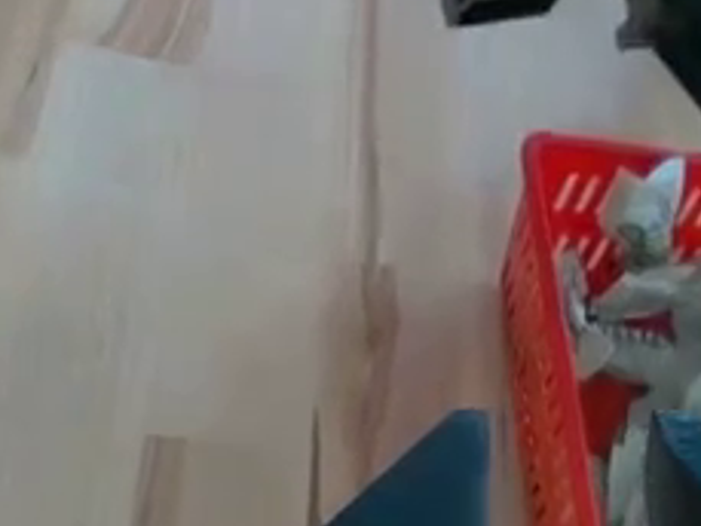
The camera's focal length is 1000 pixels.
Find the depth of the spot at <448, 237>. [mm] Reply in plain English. That's 323mm.
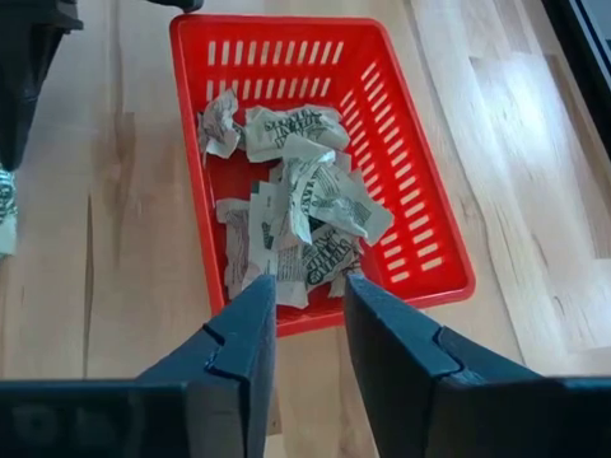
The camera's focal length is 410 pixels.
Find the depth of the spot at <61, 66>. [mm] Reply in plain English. That's 225mm.
